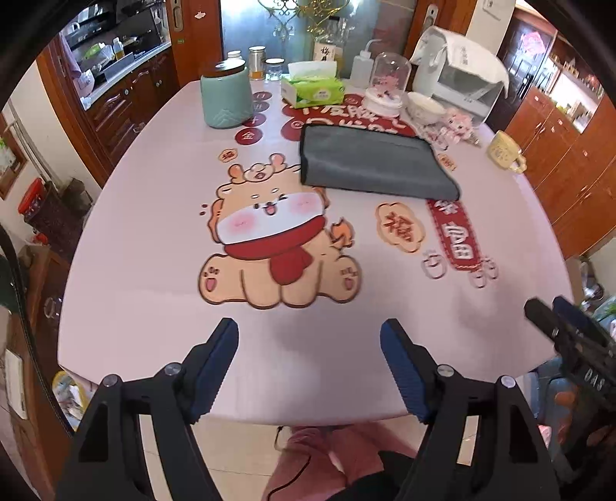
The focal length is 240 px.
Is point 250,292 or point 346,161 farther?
point 346,161

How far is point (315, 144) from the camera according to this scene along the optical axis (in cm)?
39.5

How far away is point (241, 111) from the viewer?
15.86 inches

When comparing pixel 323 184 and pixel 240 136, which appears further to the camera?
pixel 240 136

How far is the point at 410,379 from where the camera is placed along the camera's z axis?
79 mm

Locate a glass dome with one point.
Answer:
[385,87]

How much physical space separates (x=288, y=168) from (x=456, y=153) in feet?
1.445

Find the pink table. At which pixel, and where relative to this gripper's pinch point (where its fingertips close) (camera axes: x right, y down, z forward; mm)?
(154, 308), offset (-199, 28, 130)

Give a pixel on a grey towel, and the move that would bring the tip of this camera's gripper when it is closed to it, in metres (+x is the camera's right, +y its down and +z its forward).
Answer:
(370, 162), offset (0.112, -0.208, 0.250)

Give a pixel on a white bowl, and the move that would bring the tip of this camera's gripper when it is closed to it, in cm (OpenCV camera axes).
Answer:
[426, 106], offset (32.9, -46.1, 35.8)

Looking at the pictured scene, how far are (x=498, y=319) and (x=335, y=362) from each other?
0.286 m

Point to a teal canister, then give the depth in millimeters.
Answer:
[225, 98], 362 millimeters

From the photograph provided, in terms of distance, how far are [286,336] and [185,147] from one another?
413mm

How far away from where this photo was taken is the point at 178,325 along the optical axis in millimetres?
256

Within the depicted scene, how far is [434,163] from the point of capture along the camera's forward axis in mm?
409

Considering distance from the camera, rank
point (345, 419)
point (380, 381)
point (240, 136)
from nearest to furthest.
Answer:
point (345, 419) → point (380, 381) → point (240, 136)

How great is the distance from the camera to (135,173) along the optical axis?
0.363 meters

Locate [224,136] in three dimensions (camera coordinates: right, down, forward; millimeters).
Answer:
(-167, -254, 415)

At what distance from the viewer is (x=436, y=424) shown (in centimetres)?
5.0

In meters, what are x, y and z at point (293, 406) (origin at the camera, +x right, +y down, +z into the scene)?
(-0.015, 0.163, 0.229)

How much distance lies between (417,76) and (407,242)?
638 mm

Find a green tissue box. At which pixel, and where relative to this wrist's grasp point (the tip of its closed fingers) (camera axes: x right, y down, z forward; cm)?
(312, 91), offset (1.4, -42.5, 31.2)

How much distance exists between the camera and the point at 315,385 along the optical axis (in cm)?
24.2
